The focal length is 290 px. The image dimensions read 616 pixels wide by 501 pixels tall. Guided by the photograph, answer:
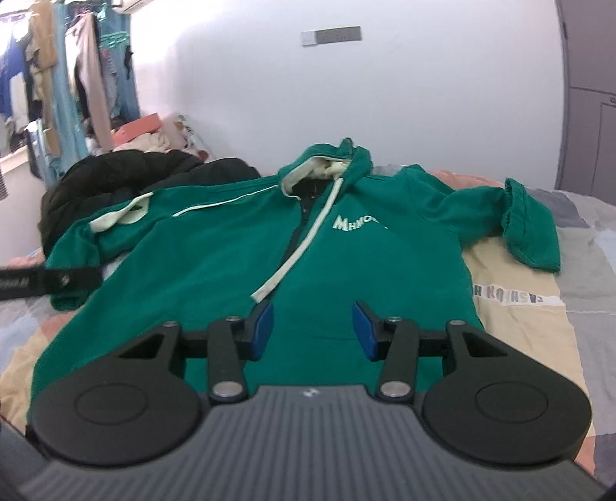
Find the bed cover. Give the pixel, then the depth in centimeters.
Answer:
(520,309), 28.2 centimeters

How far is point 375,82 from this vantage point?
1.41 m

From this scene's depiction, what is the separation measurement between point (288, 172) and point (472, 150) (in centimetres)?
133.1

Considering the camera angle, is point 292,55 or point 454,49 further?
point 292,55

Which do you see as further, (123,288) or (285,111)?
(285,111)

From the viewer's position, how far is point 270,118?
67.43 inches

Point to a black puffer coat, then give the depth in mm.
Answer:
(126, 173), 704 mm

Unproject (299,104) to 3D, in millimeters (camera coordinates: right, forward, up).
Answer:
(-78, 1612, 854)

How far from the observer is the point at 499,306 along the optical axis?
11.72 inches

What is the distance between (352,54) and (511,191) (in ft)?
4.64

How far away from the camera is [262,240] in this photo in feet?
1.61

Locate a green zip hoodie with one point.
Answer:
(215, 249)

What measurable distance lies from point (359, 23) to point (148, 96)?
174.5cm

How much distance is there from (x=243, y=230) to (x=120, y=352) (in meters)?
0.47

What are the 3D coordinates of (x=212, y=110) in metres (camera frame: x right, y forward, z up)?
(-0.708, 1.794, 0.949)

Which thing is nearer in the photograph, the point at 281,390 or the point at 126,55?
the point at 281,390

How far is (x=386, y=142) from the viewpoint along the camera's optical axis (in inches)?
61.88

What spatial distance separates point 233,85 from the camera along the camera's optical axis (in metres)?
1.66

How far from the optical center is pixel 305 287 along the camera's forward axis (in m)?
0.37

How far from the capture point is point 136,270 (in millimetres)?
385
